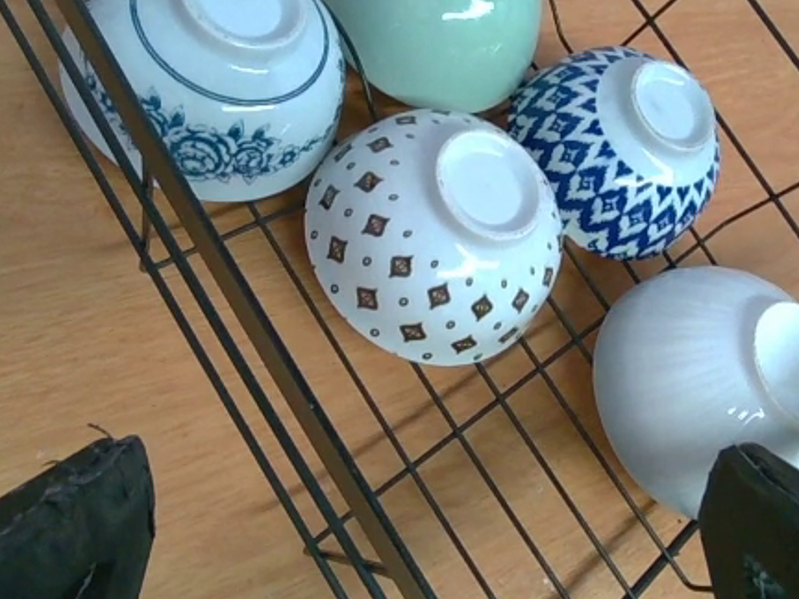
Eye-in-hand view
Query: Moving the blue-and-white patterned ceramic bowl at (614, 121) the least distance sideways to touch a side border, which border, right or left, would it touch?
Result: right
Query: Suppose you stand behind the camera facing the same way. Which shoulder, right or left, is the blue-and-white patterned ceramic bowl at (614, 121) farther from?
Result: left
